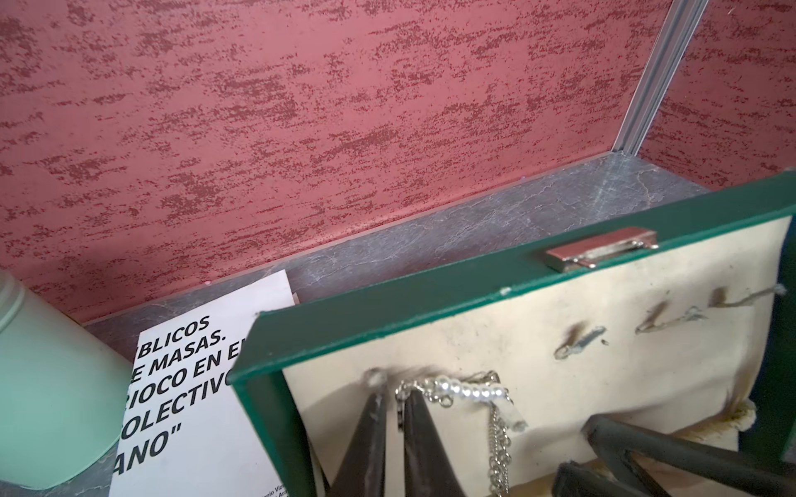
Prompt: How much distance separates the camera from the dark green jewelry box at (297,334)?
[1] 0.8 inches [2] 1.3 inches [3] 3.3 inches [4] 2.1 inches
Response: [3] 3.3 inches

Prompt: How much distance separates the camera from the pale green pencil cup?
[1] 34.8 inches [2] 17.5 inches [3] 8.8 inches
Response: [3] 8.8 inches

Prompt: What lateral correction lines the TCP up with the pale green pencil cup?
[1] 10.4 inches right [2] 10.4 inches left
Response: [2] 10.4 inches left

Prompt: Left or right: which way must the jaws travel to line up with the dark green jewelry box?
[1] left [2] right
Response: [1] left

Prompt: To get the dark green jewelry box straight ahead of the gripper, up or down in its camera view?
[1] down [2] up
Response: [2] up

